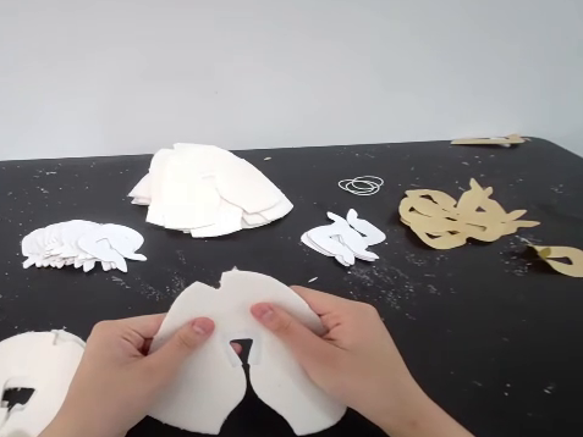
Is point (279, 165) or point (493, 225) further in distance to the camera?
point (279, 165)

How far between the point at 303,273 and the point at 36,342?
11.03 inches

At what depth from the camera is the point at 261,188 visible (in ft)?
1.623

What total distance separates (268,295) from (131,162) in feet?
1.504

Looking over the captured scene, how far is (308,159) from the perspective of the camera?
0.661 m

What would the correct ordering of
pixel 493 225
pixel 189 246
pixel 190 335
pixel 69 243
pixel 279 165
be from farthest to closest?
1. pixel 279 165
2. pixel 493 225
3. pixel 189 246
4. pixel 69 243
5. pixel 190 335

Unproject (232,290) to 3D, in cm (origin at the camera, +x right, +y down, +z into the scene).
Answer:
(-3.8, 6.4, 24.9)

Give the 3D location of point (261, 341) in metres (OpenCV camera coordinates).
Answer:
(-0.019, 0.109, 0.249)

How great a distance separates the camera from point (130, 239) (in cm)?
40.9

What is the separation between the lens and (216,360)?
0.238 metres

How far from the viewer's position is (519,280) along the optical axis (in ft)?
1.579

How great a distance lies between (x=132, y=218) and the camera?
0.456 meters

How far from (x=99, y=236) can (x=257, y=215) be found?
191 mm

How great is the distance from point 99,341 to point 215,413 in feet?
0.322

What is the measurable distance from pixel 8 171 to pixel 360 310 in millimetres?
565

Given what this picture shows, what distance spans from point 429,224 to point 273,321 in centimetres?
34.6

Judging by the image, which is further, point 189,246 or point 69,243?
point 189,246

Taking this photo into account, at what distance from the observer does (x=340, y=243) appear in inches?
18.69

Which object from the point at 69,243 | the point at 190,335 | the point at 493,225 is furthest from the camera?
the point at 493,225

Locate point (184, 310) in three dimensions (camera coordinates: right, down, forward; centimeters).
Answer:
(-6.8, 8.0, 23.5)

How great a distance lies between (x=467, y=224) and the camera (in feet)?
1.795

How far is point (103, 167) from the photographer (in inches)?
21.96
